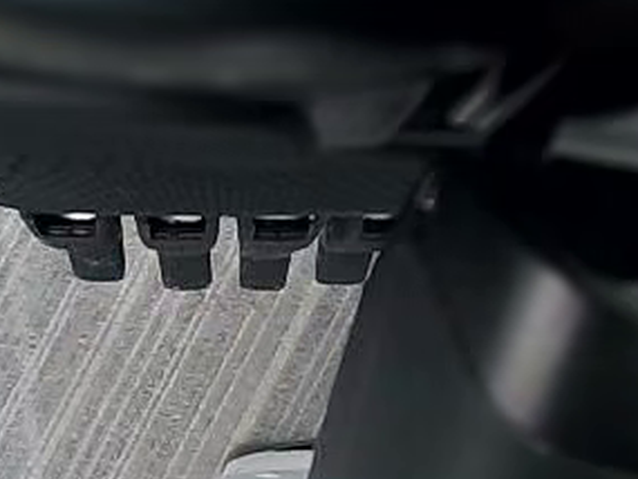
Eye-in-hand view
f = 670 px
Query: Looking at this photo, what's the depth of the spot at pixel [220, 404]? Answer in centimeters. Digits only.
Result: 59.9
Query: Looking at this photo, what's the depth of the spot at pixel [256, 406]? Answer in centimeters. Digits only.
Result: 60.3
Query: Looking at this photo, what's the depth of the spot at pixel [368, 354]? Answer in centimeters. Digits only.
Result: 6.6
Query: Looking at this photo, what's the depth of the spot at pixel [173, 189]? Answer in centimeters. Digits only.
Result: 7.8
